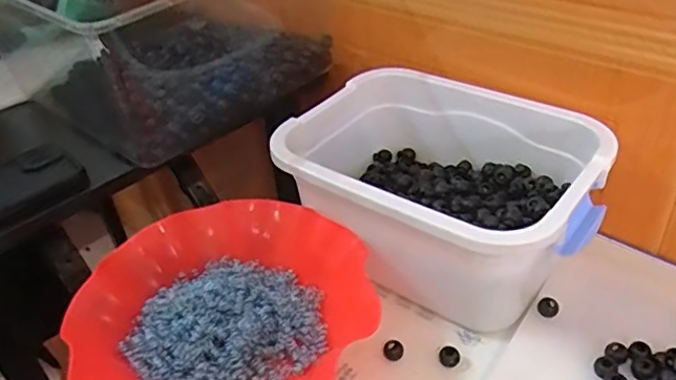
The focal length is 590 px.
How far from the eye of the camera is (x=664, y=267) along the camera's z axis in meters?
0.52

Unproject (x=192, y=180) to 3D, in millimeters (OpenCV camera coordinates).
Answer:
(-185, -13, 749)

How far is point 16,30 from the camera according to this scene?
27.70 inches

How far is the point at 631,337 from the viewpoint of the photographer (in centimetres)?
44.0

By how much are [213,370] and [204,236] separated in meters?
0.14

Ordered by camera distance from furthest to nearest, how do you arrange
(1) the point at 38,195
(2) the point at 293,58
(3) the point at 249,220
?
(2) the point at 293,58, (3) the point at 249,220, (1) the point at 38,195

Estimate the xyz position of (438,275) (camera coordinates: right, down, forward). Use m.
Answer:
(0.080, 0.068, 0.469)

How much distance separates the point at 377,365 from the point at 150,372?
0.565ft

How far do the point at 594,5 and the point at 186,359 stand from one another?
41.4cm

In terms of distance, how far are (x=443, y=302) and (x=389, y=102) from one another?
20.7 centimetres

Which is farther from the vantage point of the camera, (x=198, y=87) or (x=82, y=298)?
(x=198, y=87)

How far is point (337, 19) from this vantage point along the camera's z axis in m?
0.63

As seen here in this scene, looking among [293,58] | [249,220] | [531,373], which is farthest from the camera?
[293,58]

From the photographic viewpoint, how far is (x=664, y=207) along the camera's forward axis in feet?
1.65

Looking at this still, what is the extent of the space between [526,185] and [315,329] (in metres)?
0.22

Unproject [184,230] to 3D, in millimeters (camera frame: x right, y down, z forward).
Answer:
(-140, 37, 539)

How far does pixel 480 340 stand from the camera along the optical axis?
0.47 meters

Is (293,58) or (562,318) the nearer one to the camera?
(562,318)

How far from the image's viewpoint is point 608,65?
471 millimetres

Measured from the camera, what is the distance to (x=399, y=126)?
2.056 feet

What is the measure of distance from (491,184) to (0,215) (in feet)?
1.37

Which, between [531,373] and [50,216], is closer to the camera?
[531,373]

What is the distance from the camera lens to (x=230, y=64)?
58.8 cm
